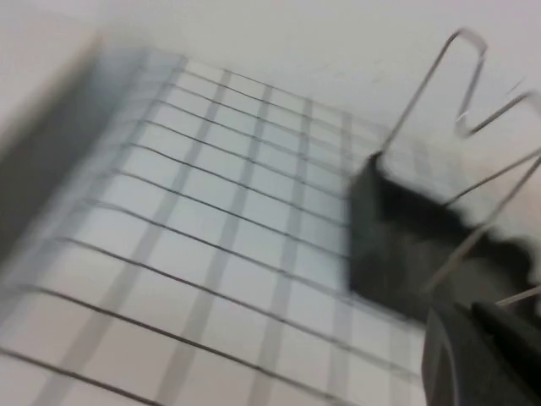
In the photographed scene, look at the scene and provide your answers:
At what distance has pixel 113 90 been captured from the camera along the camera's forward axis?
0.586m

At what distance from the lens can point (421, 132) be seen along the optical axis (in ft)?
1.969

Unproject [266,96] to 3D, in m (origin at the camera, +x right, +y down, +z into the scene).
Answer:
(-0.001, -0.123, 0.549)

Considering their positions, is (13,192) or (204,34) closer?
(204,34)

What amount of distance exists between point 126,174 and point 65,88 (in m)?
0.181

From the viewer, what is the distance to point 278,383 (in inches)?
11.04

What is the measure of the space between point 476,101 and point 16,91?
0.465 m

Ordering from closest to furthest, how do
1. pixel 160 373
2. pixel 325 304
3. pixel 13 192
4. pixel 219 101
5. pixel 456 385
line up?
1. pixel 456 385
2. pixel 160 373
3. pixel 325 304
4. pixel 219 101
5. pixel 13 192

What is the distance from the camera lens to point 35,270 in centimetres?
28.2

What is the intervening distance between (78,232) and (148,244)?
0.136 feet

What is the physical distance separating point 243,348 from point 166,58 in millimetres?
362

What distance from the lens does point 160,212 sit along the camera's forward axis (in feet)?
1.133

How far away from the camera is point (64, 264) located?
284 millimetres

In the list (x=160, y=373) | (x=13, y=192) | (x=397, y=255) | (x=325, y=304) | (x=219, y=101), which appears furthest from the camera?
(x=13, y=192)

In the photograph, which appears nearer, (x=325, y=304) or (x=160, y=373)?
(x=160, y=373)

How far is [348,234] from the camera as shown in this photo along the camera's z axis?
0.411 metres

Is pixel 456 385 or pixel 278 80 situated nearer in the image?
pixel 456 385

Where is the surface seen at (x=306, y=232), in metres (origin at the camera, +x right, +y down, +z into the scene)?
(0.029, 0.017, 0.390)

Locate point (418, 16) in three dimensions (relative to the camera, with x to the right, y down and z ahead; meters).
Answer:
(0.153, -0.197, 0.525)

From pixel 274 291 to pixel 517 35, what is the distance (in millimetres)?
405

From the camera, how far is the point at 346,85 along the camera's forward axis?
569 millimetres

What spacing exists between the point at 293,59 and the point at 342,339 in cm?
33.7

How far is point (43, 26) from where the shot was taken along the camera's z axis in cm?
52.2
